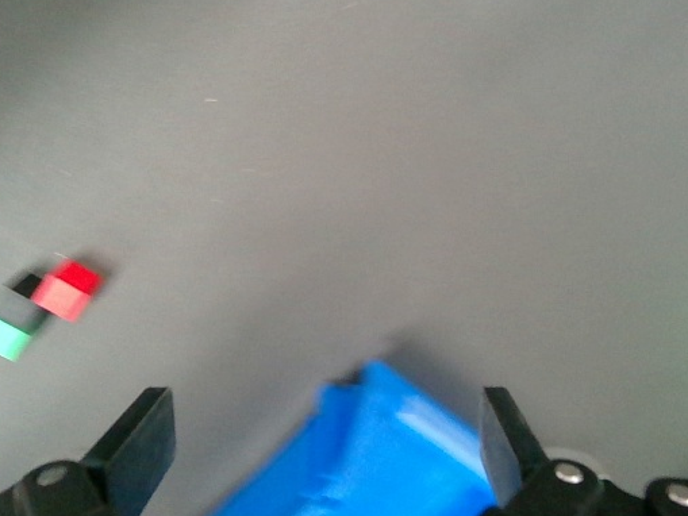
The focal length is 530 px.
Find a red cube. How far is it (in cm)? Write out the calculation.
Pixel: (66, 291)
Opposite edges: (51, 312), (82, 266)
Size in the image = √((82 - 51)² + (312 - 266)²) = 55 px
Actual size ≈ 4.9 cm
Distance = focal length · actual size / size in the image = 530 · 4.9 / 55 = 47.2 cm
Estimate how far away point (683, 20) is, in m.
0.471
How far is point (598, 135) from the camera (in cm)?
50.1
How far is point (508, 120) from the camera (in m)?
0.488
